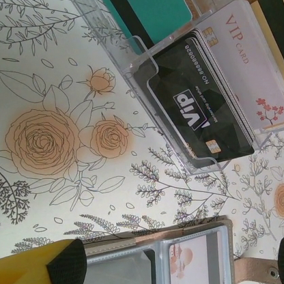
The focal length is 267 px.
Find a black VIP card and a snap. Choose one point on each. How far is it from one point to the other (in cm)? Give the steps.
Black VIP card: pixel (194, 102), depth ≈ 18.4 cm
Snap: pixel (256, 269), depth ≈ 24.4 cm
Offset across the image ≈ 15.5 cm
Depth offset = 24.4 − 18.4 = 6.0 cm
Straight-line distance = √(offset across the image² + depth offset²) = √(15.5² + 6.0²) = 16.6 cm
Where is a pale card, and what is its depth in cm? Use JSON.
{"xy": [194, 276], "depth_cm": 20.4}
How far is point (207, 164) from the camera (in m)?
0.212
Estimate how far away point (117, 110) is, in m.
0.186
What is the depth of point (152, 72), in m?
0.184
